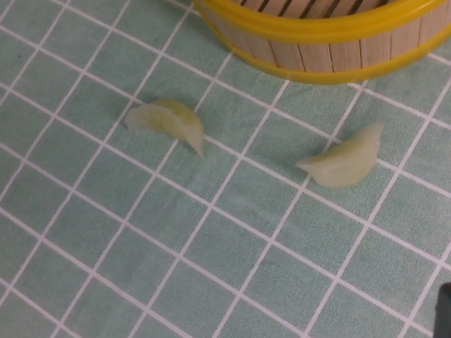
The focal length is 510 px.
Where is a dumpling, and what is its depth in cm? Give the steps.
Location: (339, 168)
Opposite edges: (339, 144), (359, 182)
Span in pixels = sqrt((359 - 339)^2 + (182 - 144)^2) = 43 px
Real span: about 2.6 cm
Depth = focal length * real span / span in pixels = 510 * 2.6 / 43 = 30.8 cm
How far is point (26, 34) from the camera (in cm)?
41.3
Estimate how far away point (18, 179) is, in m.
0.383
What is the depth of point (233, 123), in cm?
35.5
